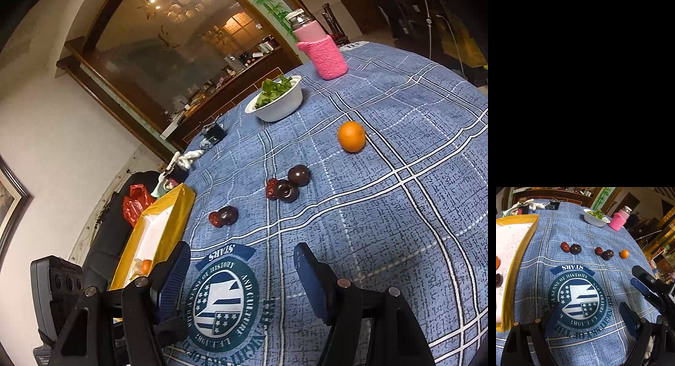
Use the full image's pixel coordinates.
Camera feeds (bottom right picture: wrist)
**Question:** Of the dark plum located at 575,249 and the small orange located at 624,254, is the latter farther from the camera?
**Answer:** yes

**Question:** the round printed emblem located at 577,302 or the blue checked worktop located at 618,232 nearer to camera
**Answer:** The round printed emblem sits closer.

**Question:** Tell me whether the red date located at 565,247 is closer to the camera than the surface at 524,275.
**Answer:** no

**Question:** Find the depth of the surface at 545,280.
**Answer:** Close to 0.148 m.

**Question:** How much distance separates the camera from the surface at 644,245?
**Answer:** I'd estimate 1.705 m.

